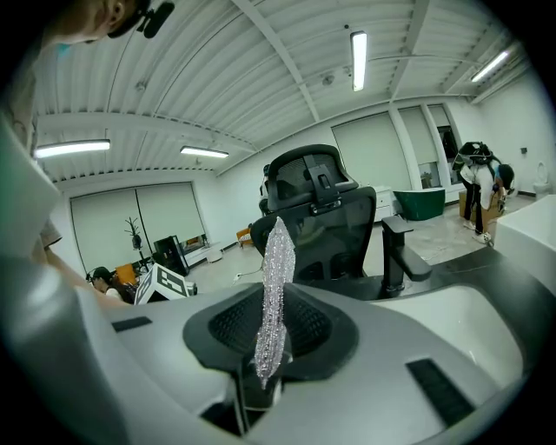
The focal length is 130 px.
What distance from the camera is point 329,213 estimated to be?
43.7 cm

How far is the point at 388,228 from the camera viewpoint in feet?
0.749

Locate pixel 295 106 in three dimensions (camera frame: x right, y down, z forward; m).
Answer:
(0.381, -2.321, 2.181)

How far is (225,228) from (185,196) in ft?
5.408

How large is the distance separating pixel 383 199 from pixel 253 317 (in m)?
3.197

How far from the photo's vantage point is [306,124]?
279.6 cm

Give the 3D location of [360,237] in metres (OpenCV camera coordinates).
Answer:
(0.367, 0.081, 0.520)

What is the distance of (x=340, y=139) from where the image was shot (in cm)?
275.1

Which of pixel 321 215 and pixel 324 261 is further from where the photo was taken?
pixel 324 261

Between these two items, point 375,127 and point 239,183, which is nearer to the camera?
point 375,127

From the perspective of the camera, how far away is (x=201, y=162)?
10.808 feet

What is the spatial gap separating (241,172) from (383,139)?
4.090m

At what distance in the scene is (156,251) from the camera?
2.326 meters

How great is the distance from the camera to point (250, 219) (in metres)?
4.277

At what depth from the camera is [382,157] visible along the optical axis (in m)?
2.455

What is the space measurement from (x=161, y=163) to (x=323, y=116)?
4142mm

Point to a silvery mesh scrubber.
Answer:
(275,270)

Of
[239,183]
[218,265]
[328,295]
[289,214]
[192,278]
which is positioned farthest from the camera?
[239,183]
